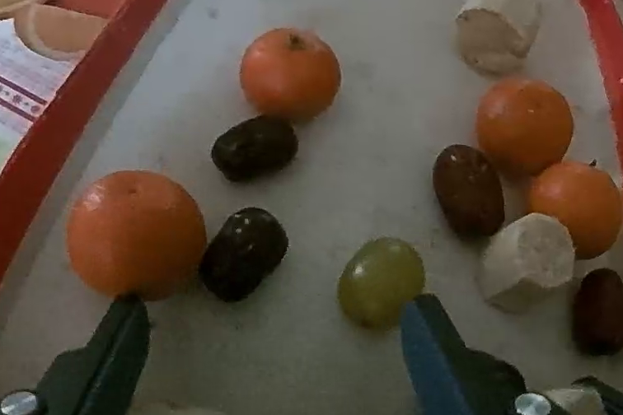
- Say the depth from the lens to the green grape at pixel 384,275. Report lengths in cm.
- 12.7 cm
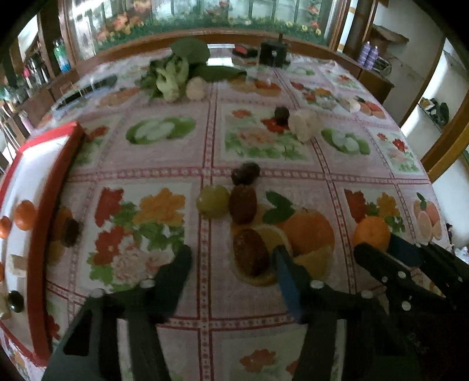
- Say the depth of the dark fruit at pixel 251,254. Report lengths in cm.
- 11.1 cm
